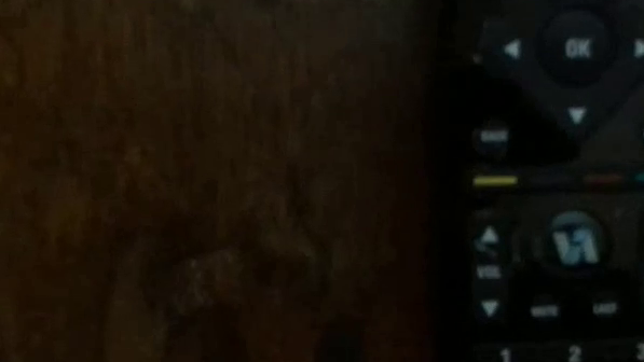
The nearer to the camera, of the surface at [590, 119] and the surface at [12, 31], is the surface at [590, 119].
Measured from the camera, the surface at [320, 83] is 17.4 centimetres away.
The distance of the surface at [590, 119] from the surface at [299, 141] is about 6.3 centimetres.
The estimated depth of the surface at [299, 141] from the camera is 17.6 centimetres.
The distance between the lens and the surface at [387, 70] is 17.3 centimetres.
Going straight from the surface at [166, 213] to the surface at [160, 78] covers 2.9 centimetres.
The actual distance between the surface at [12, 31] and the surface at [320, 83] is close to 6.3 centimetres.
